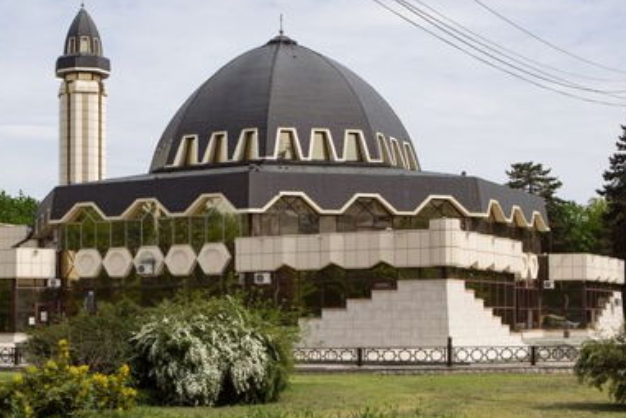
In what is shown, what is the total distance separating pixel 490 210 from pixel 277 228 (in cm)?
1174

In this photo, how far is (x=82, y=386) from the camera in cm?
1556

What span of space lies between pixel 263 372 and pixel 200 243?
3053 cm

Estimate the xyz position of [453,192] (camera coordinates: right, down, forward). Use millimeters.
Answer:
(6950, -810, 58054)

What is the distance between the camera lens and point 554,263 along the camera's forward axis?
65.2 meters

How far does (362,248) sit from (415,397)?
2459 cm

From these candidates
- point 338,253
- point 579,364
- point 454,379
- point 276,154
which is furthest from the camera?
point 276,154

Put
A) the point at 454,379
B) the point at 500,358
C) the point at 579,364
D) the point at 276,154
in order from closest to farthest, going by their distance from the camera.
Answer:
the point at 579,364, the point at 454,379, the point at 500,358, the point at 276,154

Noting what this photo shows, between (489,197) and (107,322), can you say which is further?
(489,197)

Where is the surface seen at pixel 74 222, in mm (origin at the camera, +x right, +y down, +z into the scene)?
(-12555, 685, 60113)

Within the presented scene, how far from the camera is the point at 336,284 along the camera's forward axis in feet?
171

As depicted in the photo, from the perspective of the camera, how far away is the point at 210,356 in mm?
25288

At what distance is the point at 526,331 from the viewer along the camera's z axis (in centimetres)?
6047

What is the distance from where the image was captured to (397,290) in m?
51.1

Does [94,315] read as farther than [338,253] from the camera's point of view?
No

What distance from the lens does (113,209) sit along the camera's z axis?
5835 centimetres

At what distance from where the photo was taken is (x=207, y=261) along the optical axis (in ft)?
181

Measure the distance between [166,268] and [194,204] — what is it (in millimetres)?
3523

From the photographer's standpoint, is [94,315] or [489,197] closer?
[94,315]

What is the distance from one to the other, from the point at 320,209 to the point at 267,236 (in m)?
3.29

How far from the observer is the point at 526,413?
2320 cm

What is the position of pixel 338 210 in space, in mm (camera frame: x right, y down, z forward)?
(1215, 81, 55821)

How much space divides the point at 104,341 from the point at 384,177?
31969 millimetres
